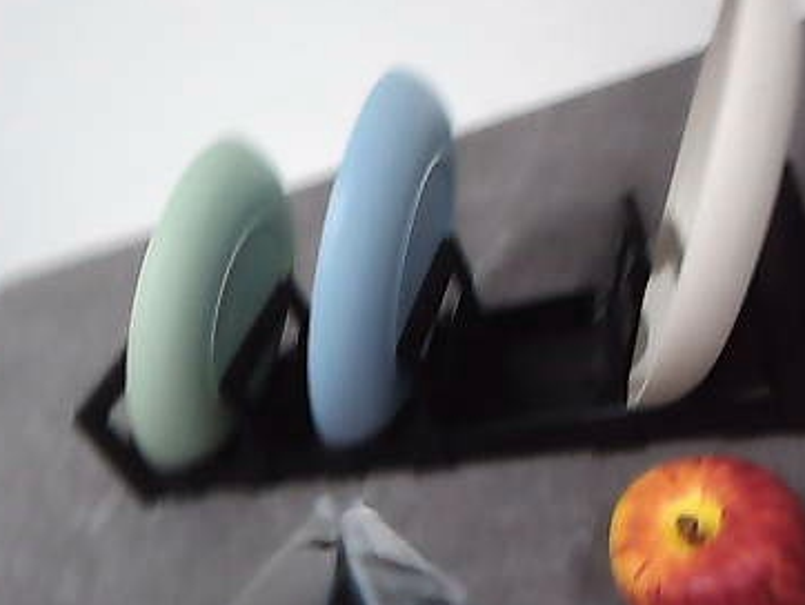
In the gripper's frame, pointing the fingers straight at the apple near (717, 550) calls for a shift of 0.123 metres right and 0.111 metres down.
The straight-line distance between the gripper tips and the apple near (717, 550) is 0.235 metres.
